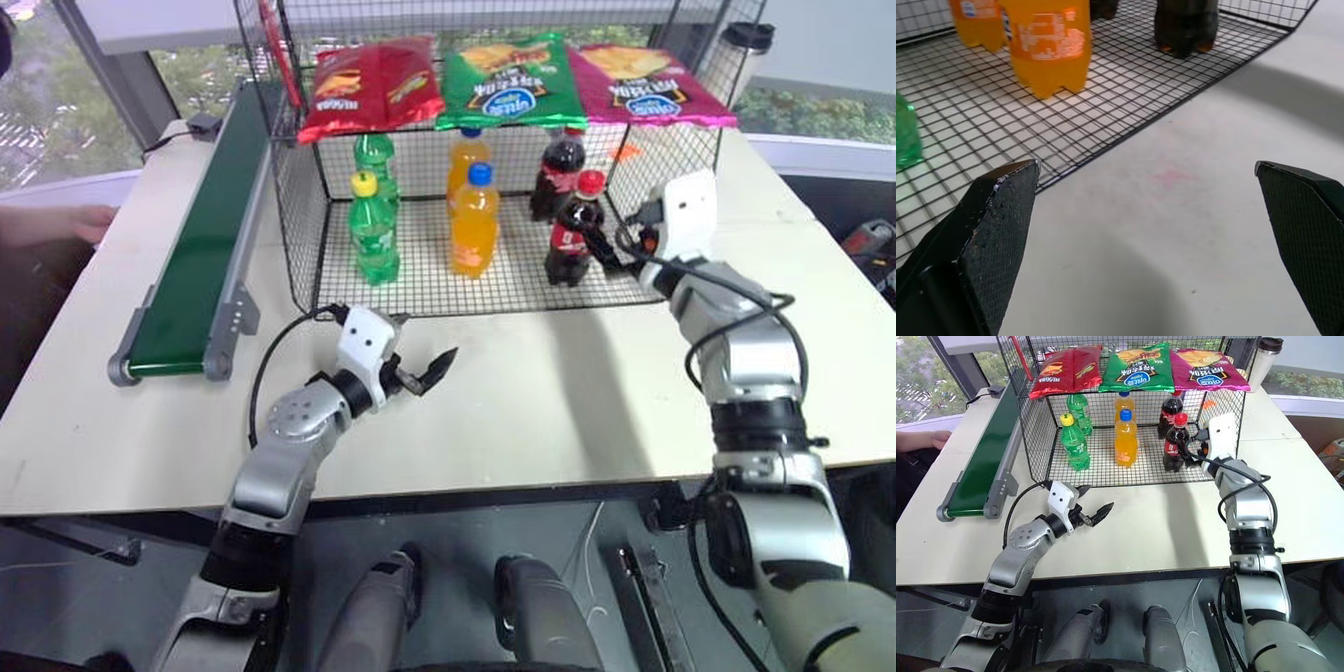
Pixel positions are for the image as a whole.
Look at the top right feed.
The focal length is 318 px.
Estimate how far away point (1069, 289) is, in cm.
12.9
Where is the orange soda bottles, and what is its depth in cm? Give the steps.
Pixel: (1041, 21)
Opposite edges: (1010, 26), (1090, 22)
Size in the image = √((1090 − 1010)² + (26 − 22)²) = 80 px
True size ≈ 5.4 cm
Depth = focal length × true size / size in the image = 318 × 5.4 / 80 = 21.5 cm
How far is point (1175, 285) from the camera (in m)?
0.132
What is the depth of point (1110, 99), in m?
0.243
